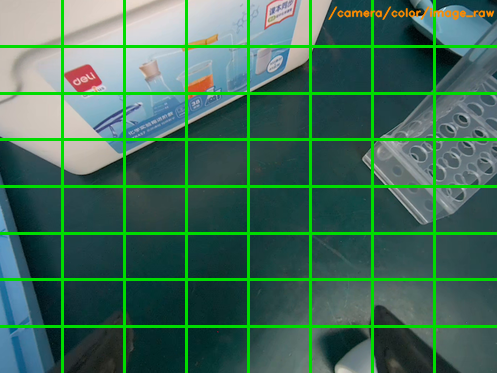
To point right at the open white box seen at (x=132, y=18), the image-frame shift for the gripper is up.
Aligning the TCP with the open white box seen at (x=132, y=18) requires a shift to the left.
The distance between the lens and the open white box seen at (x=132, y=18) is 12 cm.
